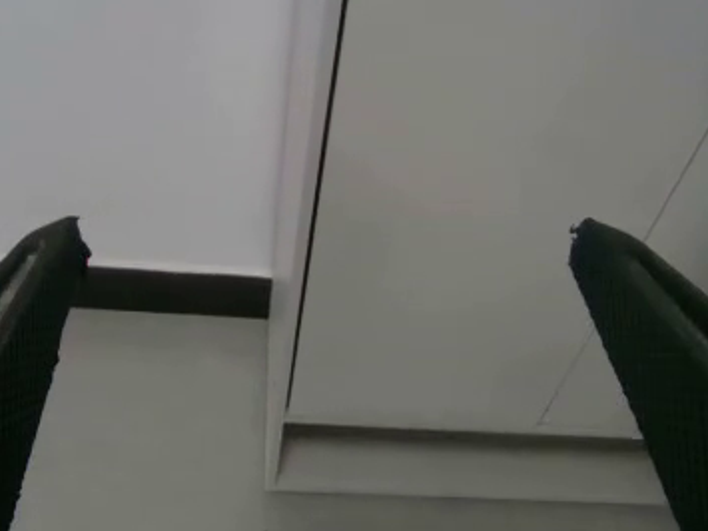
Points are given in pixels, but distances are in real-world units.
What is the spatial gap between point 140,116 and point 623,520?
75.1cm

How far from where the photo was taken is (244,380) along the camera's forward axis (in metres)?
0.834

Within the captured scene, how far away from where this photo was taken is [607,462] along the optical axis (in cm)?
84.7

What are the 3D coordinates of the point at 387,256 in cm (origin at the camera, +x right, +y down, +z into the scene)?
(2.5, -0.8, 52.8)

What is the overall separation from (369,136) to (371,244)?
0.097 m

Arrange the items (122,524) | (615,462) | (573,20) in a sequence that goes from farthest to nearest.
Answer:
1. (615,462)
2. (122,524)
3. (573,20)

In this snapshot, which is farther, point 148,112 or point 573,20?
point 148,112

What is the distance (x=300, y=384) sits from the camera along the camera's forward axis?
2.024 ft

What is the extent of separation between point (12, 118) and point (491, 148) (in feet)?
1.798

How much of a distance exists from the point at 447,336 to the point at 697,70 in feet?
0.923

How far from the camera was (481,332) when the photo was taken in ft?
1.972

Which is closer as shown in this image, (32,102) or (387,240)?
(387,240)

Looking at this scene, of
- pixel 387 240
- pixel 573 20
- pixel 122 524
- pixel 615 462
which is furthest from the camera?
pixel 615 462

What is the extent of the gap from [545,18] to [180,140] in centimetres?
46.2

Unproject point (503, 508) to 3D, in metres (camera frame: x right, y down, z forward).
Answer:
(0.175, 0.288, 0.790)

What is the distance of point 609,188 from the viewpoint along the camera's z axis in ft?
1.687

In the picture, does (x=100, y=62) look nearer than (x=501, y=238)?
No

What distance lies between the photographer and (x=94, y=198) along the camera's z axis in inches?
30.66

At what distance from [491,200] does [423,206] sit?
52mm

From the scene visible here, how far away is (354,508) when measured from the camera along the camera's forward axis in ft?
2.459

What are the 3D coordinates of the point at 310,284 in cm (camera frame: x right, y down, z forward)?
(-3.8, 1.5, 53.5)

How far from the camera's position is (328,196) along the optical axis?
1.578 feet

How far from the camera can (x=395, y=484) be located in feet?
2.513
